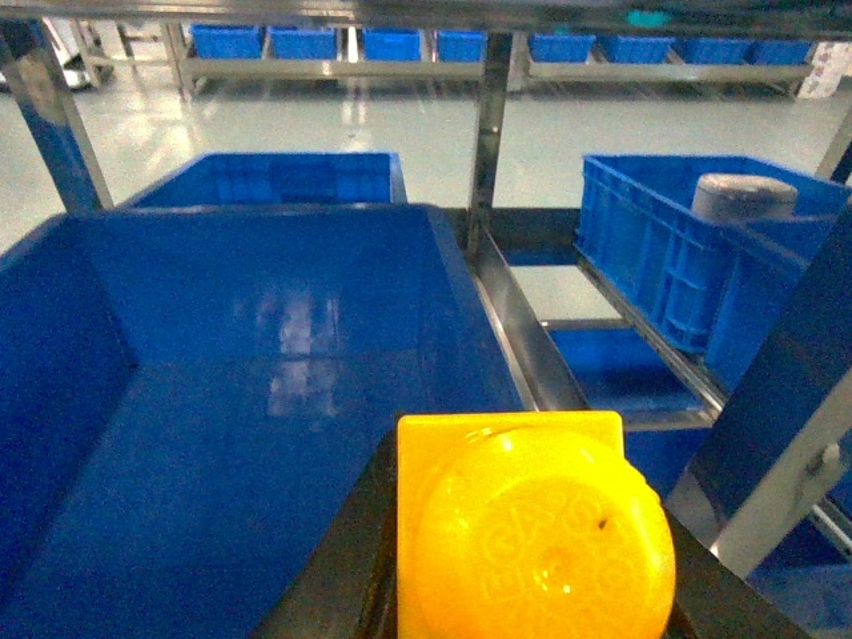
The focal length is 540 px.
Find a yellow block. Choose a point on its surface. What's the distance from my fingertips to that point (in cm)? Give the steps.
Where the fingertips would meet: pixel (482, 453), depth: about 10.0 cm
Yellow block: pixel (534, 531), depth: about 6.2 cm
Forward = object depth - fingertip depth = 6.2 - 10.0 = -3.8 cm
Right of the fingertips: about 0.3 cm
Down from the fingertips: about 0.0 cm
Straight-line distance = sqrt(forward^2 + right^2 + down^2) = sqrt((-3.8)^2 + 0.3^2 + 0.0^2) = 3.8 cm
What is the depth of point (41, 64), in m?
0.72
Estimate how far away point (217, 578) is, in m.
0.38
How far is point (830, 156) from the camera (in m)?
0.98
